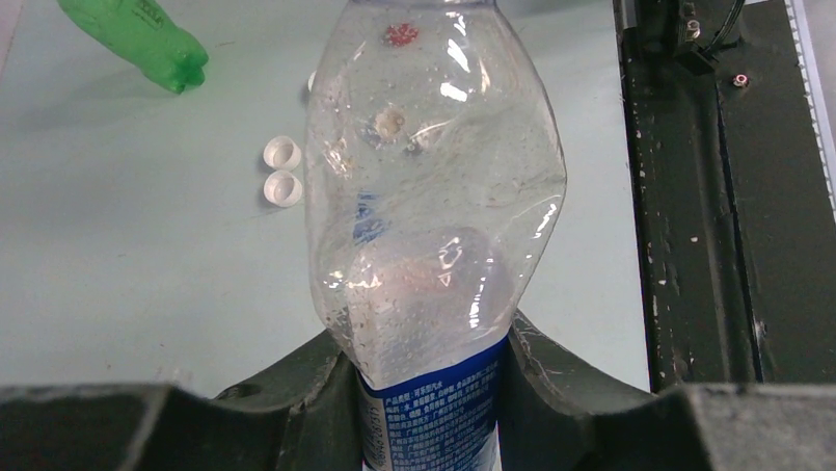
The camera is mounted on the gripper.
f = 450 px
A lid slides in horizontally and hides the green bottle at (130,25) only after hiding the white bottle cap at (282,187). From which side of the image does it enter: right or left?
right

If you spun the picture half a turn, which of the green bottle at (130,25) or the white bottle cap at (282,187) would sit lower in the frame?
the green bottle

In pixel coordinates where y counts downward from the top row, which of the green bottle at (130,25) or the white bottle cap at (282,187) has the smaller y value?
the green bottle

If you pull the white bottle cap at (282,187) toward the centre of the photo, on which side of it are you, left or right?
right

